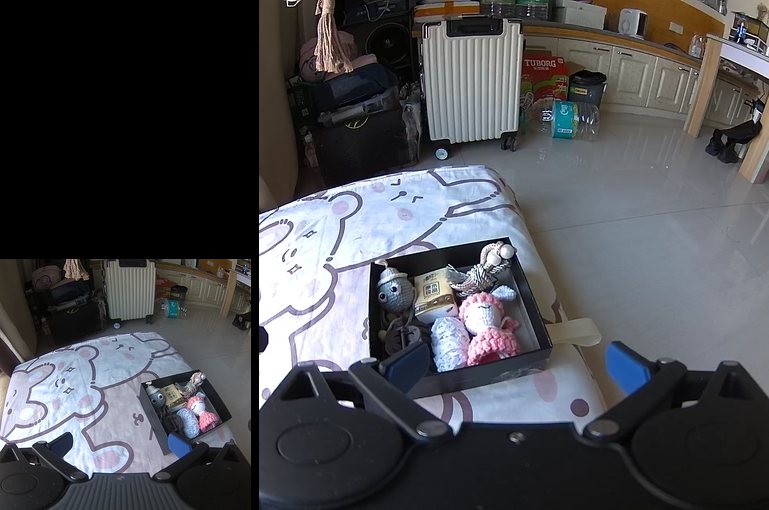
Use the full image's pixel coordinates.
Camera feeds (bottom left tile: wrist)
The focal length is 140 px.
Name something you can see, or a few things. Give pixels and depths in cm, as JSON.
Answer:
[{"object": "grey crochet doll", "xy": [156, 397], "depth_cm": 34.0}, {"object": "pink crochet doll", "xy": [202, 411], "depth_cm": 33.1}, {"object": "black open box", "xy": [151, 413], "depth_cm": 32.4}, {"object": "white suitcase", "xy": [130, 290], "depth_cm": 83.7}, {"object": "cartoon bear sheet", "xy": [74, 384], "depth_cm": 44.6}, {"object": "tissue pack", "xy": [172, 396], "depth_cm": 36.9}]

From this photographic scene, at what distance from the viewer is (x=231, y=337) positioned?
1.075m

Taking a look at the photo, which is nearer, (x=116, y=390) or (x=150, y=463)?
(x=150, y=463)

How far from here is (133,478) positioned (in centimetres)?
5.5

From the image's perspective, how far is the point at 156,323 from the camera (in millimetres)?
1088

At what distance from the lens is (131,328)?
1.024 meters

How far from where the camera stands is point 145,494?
4.4 centimetres

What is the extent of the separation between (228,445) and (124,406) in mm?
326

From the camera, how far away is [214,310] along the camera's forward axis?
154.5cm

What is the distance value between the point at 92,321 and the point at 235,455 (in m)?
0.981

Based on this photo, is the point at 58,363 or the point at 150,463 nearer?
the point at 150,463

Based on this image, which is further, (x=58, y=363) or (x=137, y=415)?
(x=58, y=363)

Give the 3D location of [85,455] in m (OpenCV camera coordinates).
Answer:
(-0.095, 0.168, 0.304)

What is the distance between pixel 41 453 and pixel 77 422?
309 millimetres

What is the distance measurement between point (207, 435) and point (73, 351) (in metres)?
0.568

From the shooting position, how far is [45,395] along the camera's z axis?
0.422m

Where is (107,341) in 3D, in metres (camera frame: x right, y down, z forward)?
(-0.073, -0.184, 0.592)

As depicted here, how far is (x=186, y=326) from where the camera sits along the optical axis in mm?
1087
